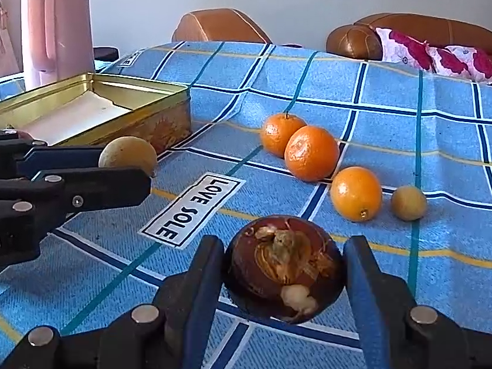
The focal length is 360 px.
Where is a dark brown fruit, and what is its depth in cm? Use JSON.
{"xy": [284, 271], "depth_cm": 10.5}
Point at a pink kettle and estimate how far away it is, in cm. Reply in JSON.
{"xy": [57, 12], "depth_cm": 45.6}
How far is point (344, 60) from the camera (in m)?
0.47
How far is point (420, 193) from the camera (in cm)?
24.8
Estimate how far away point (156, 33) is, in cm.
243.0
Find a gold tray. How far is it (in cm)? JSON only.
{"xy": [158, 117], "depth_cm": 32.6}
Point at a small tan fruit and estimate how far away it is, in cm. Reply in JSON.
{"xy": [409, 202], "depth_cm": 24.4}
